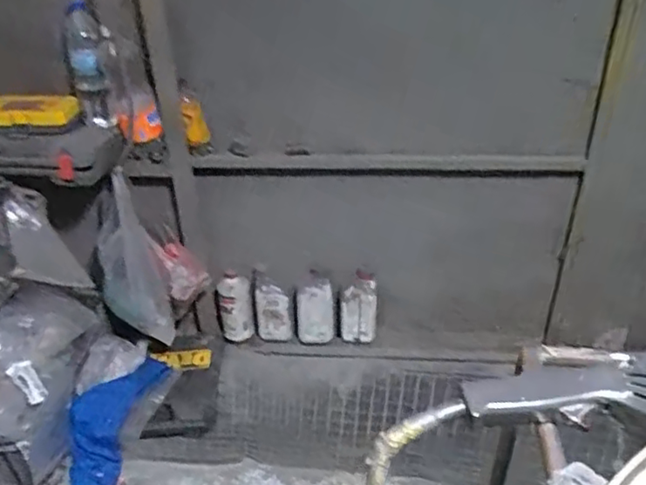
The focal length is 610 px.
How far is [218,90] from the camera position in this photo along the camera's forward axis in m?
1.434

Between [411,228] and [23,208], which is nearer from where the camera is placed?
[23,208]

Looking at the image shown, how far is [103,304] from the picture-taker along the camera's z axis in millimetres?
1534

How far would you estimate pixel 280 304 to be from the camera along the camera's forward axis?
158.7cm

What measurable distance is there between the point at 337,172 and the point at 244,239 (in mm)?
285

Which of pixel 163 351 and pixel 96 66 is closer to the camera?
pixel 96 66

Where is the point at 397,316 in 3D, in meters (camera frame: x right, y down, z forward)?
(0.200, 0.197, 1.635)

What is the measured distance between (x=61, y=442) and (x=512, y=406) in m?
1.106

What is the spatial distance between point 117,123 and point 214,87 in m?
0.238

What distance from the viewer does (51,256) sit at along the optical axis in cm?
137.3

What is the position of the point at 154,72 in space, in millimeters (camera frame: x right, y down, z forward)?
(-357, -360, 1301)

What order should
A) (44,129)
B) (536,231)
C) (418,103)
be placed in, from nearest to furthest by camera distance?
(44,129)
(418,103)
(536,231)

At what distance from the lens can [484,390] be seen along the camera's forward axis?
60.6cm

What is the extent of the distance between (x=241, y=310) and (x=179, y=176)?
1.319 ft

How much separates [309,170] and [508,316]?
0.833 metres

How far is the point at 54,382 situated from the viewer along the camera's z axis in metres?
1.450

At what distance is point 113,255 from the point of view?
4.791ft

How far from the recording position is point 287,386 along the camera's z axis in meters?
1.565

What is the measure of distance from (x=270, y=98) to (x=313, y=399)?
2.416 feet

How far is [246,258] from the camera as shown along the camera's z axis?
1524 millimetres

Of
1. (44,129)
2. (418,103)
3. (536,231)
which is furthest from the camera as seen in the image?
(536,231)

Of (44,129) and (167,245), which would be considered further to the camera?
(167,245)

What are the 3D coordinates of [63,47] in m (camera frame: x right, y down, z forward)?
(-0.558, -0.418, 1.315)
